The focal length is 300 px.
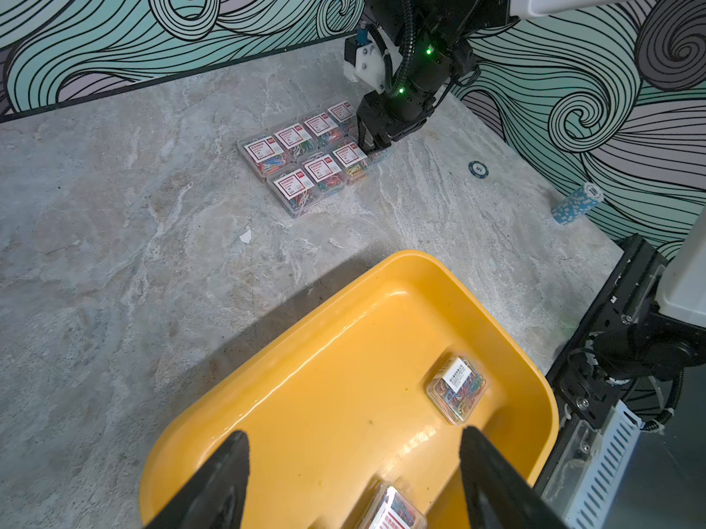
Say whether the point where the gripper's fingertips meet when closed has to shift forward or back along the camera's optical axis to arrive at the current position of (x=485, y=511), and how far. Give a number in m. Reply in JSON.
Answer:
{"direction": "back", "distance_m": 0.018}

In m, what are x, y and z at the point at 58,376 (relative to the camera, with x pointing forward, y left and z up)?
(0.288, 0.288, -0.103)

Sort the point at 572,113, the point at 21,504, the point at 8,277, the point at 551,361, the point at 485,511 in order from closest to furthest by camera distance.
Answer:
the point at 485,511 → the point at 21,504 → the point at 8,277 → the point at 551,361 → the point at 572,113

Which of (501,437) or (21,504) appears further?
(501,437)

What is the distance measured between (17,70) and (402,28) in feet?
1.67

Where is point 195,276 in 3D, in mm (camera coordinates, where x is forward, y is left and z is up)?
(359, 191, -14)

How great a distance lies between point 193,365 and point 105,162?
0.953 feet

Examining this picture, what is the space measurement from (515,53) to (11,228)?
83.2cm

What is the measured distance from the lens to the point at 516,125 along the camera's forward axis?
2.123 ft

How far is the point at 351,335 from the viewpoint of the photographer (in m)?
0.36

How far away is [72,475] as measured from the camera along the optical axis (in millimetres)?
259

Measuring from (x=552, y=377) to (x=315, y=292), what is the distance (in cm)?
33.9

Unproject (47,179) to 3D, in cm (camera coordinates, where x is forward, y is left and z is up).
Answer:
(37.2, 38.0, 9.9)

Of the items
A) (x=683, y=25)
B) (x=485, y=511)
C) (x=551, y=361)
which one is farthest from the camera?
(x=683, y=25)

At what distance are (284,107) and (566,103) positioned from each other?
1.746ft

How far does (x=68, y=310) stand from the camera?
12.39 inches

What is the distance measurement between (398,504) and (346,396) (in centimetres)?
10.4

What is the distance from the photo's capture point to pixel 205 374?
1.036 ft

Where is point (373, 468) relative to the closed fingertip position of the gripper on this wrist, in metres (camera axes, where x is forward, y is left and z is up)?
(0.210, -0.021, -0.146)

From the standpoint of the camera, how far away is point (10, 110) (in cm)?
42.1

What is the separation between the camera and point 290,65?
1.873 feet

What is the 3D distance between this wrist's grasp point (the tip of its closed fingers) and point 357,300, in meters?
0.26

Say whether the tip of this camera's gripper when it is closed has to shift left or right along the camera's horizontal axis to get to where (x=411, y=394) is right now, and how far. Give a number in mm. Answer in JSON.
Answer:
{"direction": "right", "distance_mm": 67}

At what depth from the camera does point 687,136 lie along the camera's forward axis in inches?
18.97

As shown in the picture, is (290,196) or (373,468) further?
(290,196)

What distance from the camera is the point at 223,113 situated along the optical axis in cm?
48.2

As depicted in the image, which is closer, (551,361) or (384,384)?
(384,384)
